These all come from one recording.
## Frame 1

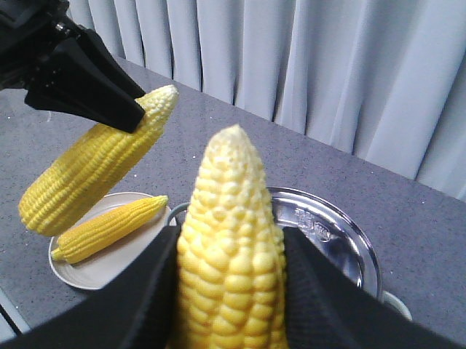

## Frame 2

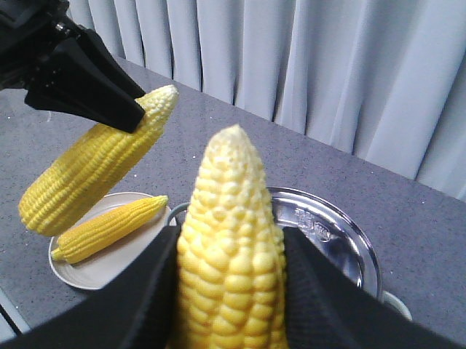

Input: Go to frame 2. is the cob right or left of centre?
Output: Left
